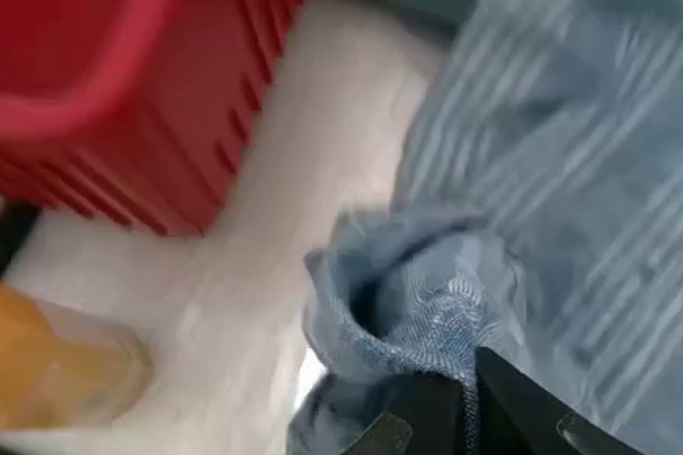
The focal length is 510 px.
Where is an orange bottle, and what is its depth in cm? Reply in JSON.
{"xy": [21, 364], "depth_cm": 27.5}
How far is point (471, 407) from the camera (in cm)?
8.8
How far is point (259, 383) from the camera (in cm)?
40.1
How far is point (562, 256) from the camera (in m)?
0.419
